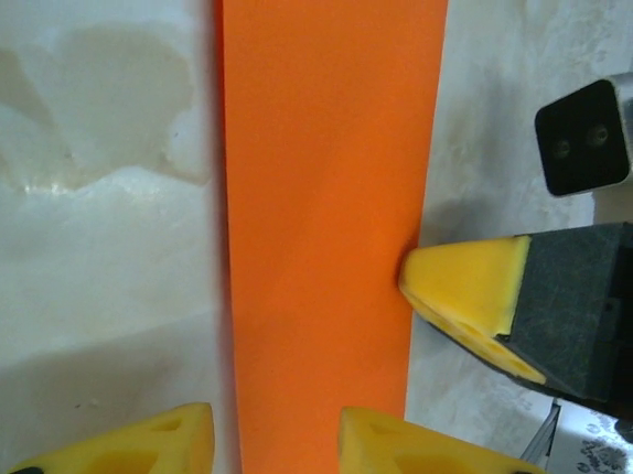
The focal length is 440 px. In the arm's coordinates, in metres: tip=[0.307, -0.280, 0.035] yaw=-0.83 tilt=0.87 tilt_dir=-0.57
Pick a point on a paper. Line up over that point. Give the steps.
Paper: pixel (324, 198)
Where the gripper would land: (215, 393)
Offset right in the picture ≈ 0.040 m
Offset up in the picture ≈ 0.045 m
Picture right, in the arm's axes = (cos(yaw), sin(yaw)) = (cos(-0.83), sin(-0.83)) = (0.675, -0.738)
Picture up, in the arm's axes = (-sin(yaw), cos(yaw)) = (0.738, 0.675)
Move = offset right × picture right + offset up × picture up = 0.040 × (0.675, -0.738) + 0.045 × (0.738, 0.675) = (0.060, 0.001) m
Target = tip + move = (0.307, -0.280) + (0.060, 0.001) = (0.367, -0.279) m
Length of the move = √(0.060² + 0.001²) = 0.060 m
Lined up already (within 0.02 m)? 0.060 ≥ 0.02, so no
